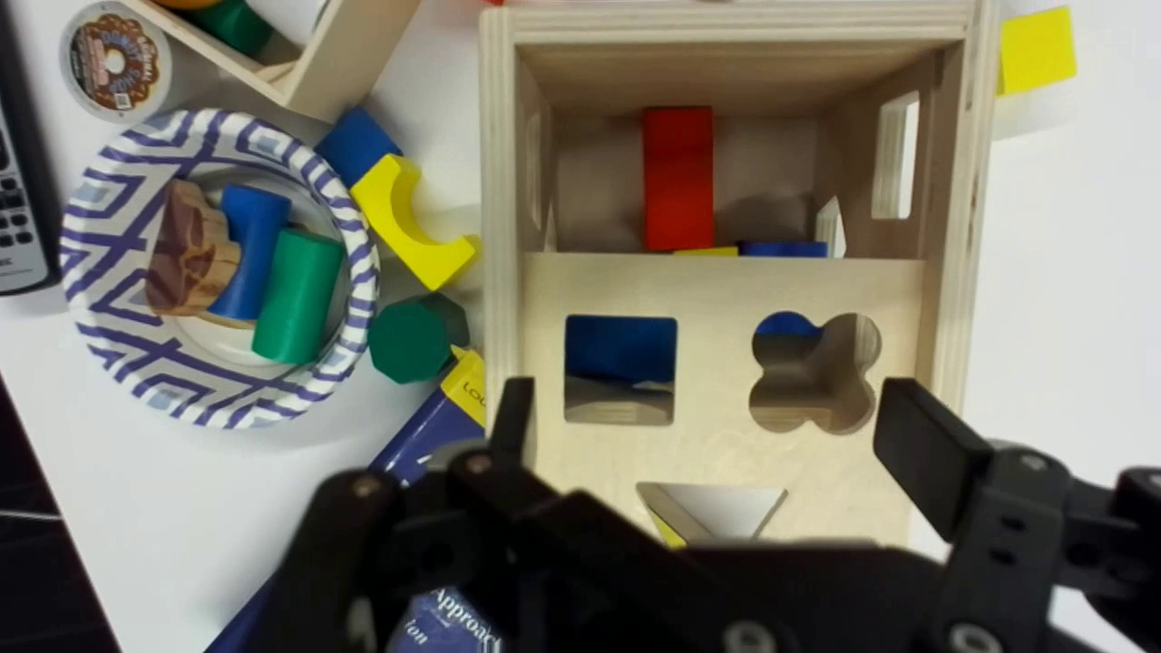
Turning the picture 90 degrees clockwise into portrait, which half would hold the patterned bowl at column 179, row 359, the top or bottom?
A: bottom
B: top
B: top
Would pushing the red block at column 678, row 128 to the right, as seen from the camera, move it toward the blue block at column 356, row 143?
A: no
B: yes
A: no
If someone claimed the blue block at column 356, row 143 is smaller than the patterned bowl at column 179, row 359, would they be in error?
A: yes
B: no
B: no
Would a photo of the patterned bowl at column 179, row 359 taken from the same distance as one of the blue block at column 356, row 143 show it smaller?
A: no
B: yes
A: no
If the image were cropped to keep only x < width / 2, would the blue block at column 356, row 143 be cut out?
A: no
B: yes
A: no
Does moving the green block at column 421, row 325 a short way to the right in the image take it farther from the red block at column 678, row 128?
A: yes
B: no
B: no
